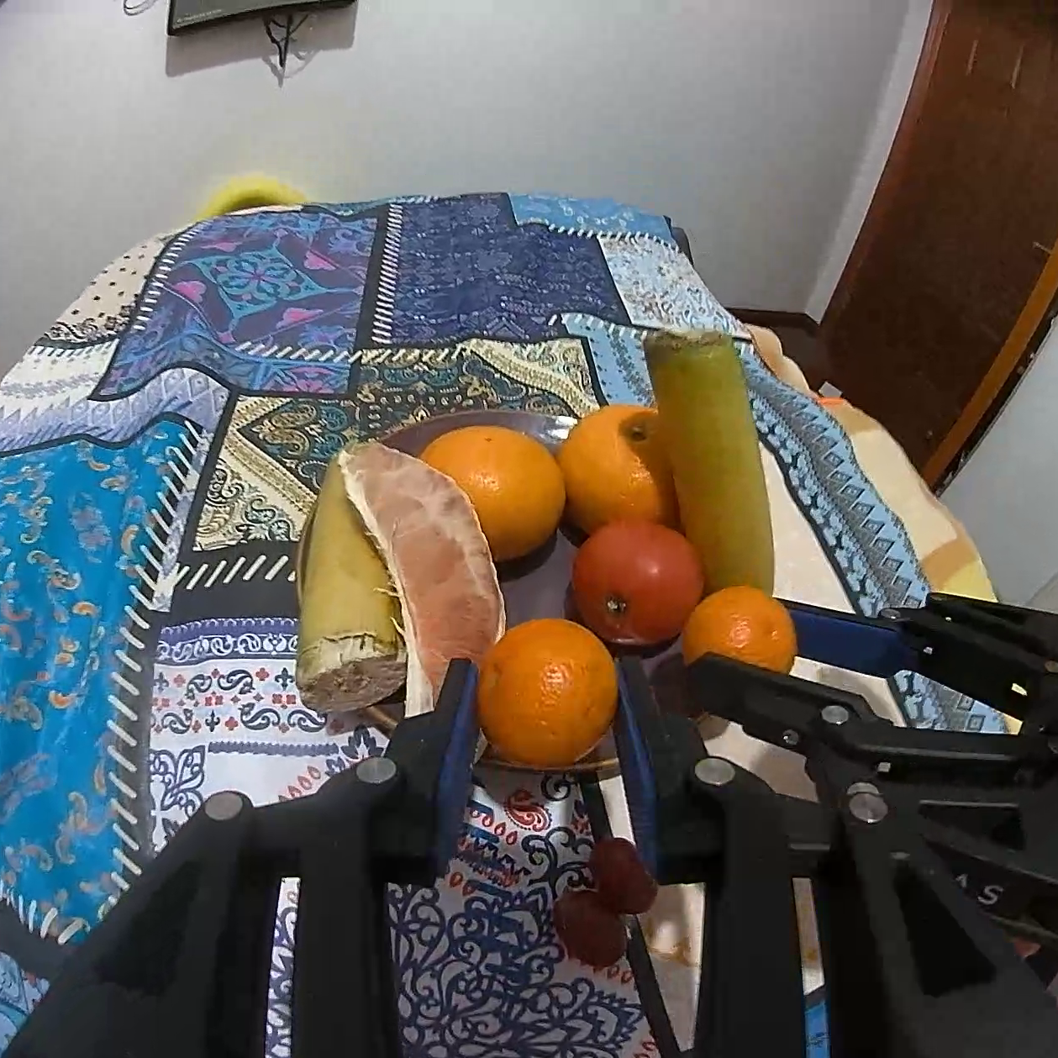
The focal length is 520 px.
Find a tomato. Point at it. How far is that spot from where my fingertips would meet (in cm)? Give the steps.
Where the fingertips would meet: at (547, 676), depth ≈ 13.1 cm
Tomato: at (635, 579), depth ≈ 17.7 cm
Ahead = object depth − fingertip depth = 17.7 − 13.1 = 4.6 cm
Right of the fingertips ≈ 3.0 cm
Down from the fingertips ≈ -2.2 cm
Distance = √(ahead² + right² + down²) = √(4.6² + 3.0² + (-2.2)²) = 5.9 cm
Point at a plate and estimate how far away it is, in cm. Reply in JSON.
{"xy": [538, 588], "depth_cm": 21.6}
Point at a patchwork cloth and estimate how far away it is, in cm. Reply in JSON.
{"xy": [126, 522], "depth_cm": 17.8}
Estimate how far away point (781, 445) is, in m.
0.310
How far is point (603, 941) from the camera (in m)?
0.120
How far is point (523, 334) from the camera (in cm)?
35.1
